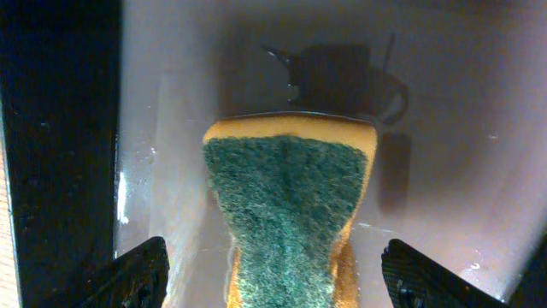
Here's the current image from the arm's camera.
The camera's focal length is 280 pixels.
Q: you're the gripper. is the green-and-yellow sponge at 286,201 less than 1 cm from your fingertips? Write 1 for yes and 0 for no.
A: 0
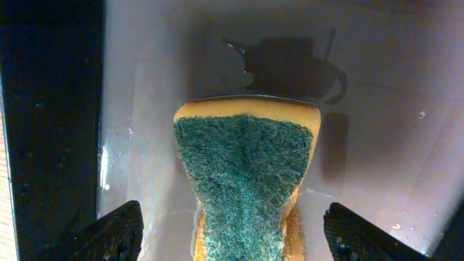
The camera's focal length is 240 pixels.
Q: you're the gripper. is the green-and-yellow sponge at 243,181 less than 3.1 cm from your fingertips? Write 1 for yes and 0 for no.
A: 1
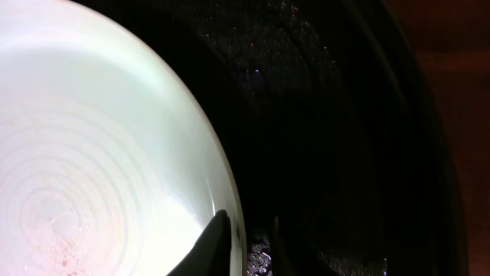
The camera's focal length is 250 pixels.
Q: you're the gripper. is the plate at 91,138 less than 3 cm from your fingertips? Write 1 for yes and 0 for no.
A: 0
